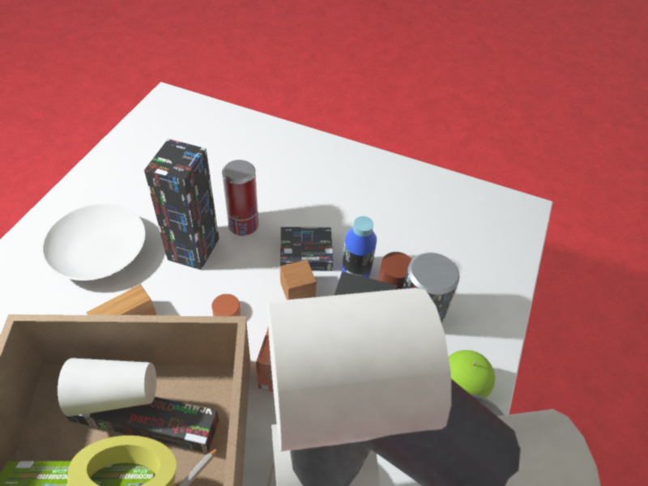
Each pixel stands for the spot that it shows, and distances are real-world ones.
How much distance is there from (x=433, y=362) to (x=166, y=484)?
0.397 meters

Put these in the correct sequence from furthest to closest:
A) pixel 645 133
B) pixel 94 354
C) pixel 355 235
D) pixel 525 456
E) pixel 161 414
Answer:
pixel 645 133 → pixel 355 235 → pixel 94 354 → pixel 161 414 → pixel 525 456

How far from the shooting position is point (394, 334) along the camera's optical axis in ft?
1.156

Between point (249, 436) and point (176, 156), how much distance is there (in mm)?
395

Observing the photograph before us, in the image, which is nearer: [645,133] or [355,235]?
[355,235]

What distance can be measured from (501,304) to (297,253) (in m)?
0.338

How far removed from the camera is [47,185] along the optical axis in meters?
2.159

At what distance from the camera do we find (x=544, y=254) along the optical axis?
81.43 inches

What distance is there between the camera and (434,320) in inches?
14.19

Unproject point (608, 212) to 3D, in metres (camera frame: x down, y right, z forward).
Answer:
(-0.117, 1.097, 2.218)

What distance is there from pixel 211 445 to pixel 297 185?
19.49 inches

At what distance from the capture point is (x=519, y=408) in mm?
1691

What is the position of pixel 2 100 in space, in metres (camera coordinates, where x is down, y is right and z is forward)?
(-0.611, -1.377, 2.461)

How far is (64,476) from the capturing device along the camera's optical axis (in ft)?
2.141

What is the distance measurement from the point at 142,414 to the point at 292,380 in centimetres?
47.7

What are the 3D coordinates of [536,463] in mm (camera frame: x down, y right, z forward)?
(157, 152, 410)

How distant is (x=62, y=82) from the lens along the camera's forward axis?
2.560 metres

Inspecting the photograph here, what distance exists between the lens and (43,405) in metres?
0.776

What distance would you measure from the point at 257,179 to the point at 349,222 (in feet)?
0.640

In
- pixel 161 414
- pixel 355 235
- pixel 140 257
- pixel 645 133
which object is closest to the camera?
pixel 161 414

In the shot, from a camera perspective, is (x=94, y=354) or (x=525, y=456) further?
(x=94, y=354)

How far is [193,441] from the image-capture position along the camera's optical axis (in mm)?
723
